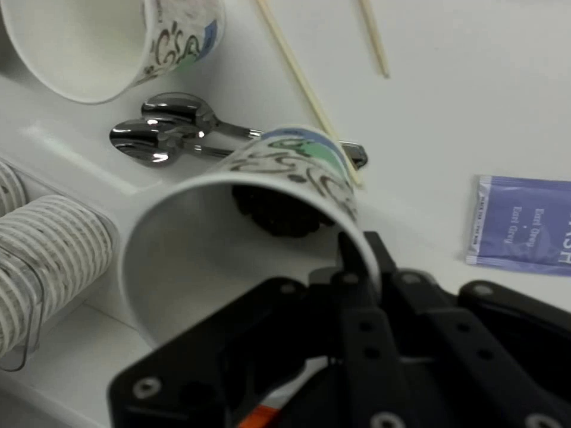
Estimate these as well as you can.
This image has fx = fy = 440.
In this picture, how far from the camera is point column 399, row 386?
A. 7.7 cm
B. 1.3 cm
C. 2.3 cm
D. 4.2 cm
A.
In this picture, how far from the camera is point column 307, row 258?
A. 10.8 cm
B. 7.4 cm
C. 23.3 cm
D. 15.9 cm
C.
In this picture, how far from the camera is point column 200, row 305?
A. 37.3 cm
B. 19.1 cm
B.
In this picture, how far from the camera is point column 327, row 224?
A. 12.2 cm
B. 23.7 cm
B.
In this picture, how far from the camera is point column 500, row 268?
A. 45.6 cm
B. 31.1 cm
B.
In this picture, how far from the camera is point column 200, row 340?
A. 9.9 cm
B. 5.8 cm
A.
